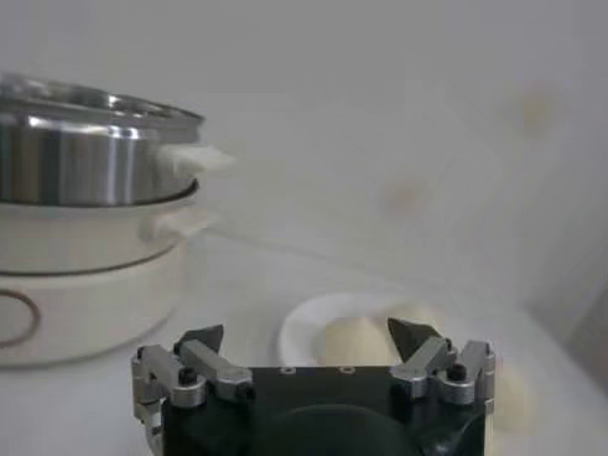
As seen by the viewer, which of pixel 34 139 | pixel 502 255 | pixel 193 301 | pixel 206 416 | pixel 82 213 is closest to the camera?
pixel 206 416

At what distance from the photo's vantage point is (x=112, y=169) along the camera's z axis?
288mm

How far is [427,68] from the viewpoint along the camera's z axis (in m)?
0.65

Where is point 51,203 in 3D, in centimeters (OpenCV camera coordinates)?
(-17.3, -1.7, 27.2)

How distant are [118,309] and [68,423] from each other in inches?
3.52

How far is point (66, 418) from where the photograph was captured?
0.29m

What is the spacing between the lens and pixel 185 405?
141 mm

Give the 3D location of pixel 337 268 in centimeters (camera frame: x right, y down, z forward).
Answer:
(5.8, 7.2, 73.0)

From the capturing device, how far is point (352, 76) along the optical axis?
0.66 m

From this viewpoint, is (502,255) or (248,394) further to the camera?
(502,255)

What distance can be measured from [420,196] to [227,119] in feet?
1.15

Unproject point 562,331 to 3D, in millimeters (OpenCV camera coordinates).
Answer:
(459, 184, 733)

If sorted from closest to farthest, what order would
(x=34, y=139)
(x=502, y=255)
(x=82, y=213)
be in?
(x=34, y=139) < (x=82, y=213) < (x=502, y=255)

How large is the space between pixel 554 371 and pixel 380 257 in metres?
0.30

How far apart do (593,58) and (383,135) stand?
32.6 cm

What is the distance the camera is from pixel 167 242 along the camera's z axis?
0.36m

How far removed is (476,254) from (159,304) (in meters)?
0.55

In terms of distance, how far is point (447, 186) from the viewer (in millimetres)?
684

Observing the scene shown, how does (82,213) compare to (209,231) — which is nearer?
(82,213)

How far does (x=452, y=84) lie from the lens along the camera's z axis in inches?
25.48

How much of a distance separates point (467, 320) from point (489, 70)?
39.5cm

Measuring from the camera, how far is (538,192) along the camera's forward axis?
2.227 ft

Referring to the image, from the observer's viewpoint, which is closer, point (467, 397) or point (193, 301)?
point (467, 397)
